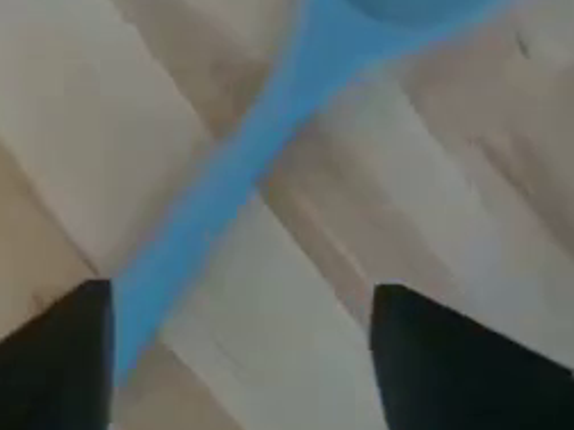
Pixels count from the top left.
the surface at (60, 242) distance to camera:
18.9 cm
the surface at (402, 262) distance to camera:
21.4 cm
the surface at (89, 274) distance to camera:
19.3 cm
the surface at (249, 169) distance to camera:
18.3 cm
